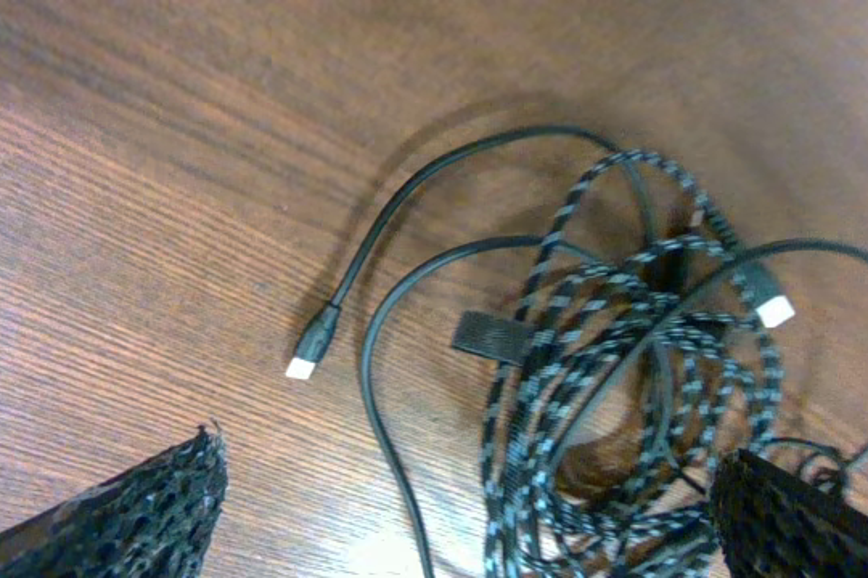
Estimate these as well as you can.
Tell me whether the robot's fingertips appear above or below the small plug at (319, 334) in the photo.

below

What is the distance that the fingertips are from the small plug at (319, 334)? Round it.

approximately 10 centimeters

